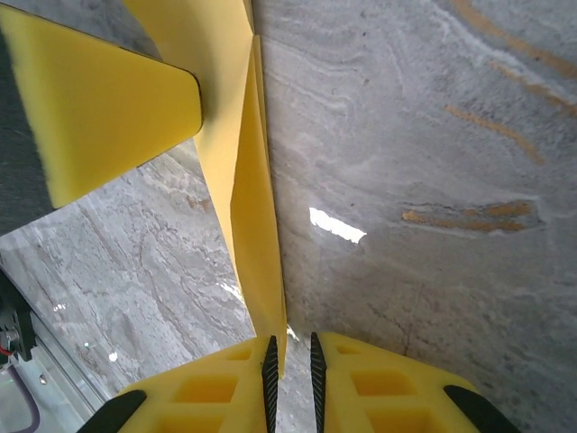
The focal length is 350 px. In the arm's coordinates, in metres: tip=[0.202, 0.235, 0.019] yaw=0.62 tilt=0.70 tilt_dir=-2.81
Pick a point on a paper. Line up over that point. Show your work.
Paper: at (253, 207)
Where the gripper would land: (311, 335)
Offset right in the image: about -0.013 m
Offset up in the image: about 0.036 m
Image right, in the arm's axes = (cos(yaw), sin(yaw)) = (cos(0.62), sin(0.62)) = (0.814, 0.581)
Image up, in the arm's axes = (-sin(yaw), cos(yaw)) = (-0.581, 0.814)
Move = offset right * image right + offset up * image up = -0.013 * (0.814, 0.581) + 0.036 * (-0.581, 0.814) = (-0.031, 0.022) m
New position = tip + move = (0.202, 0.235) + (-0.031, 0.022) = (0.171, 0.257) m
Length of the move = sqrt((-0.031)^2 + 0.022^2) = 0.038 m
Lined up before the move (within 0.02 m)? 0.038 >= 0.02, so no
